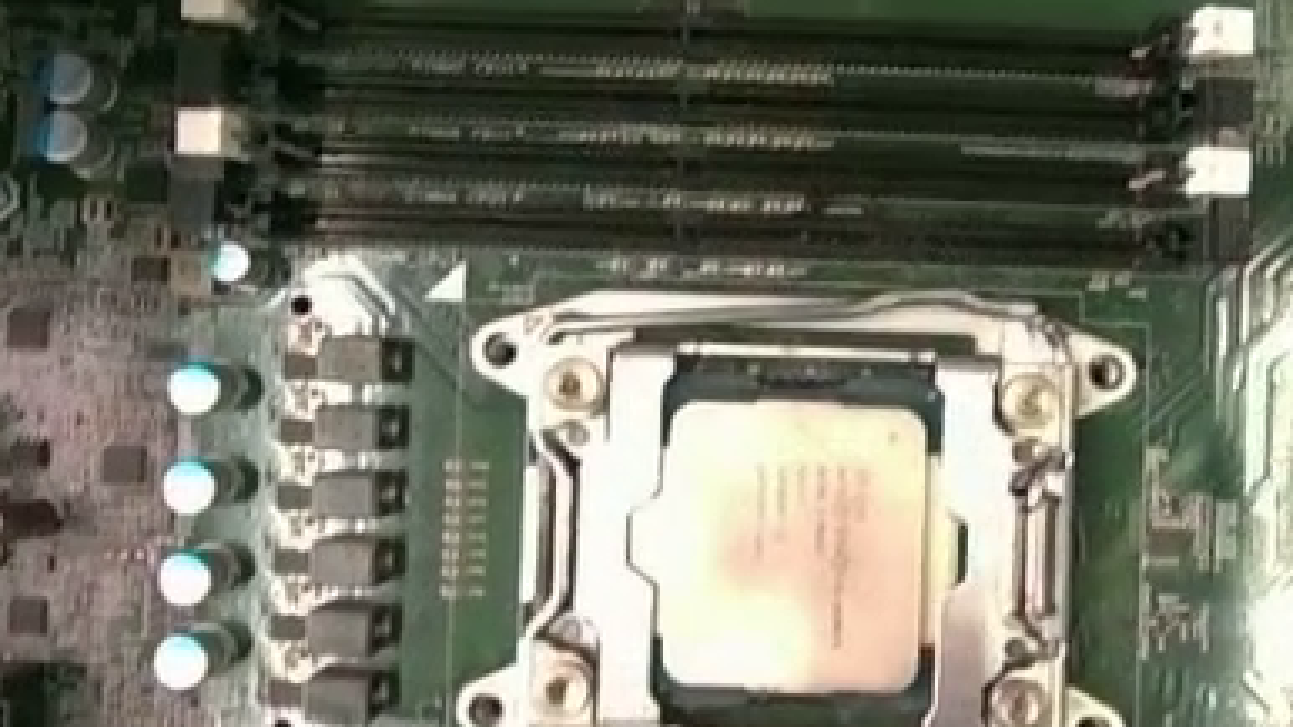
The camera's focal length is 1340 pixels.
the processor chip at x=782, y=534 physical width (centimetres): 4.5
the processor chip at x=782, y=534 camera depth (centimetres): 19.9
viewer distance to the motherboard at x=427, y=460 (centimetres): 20.6
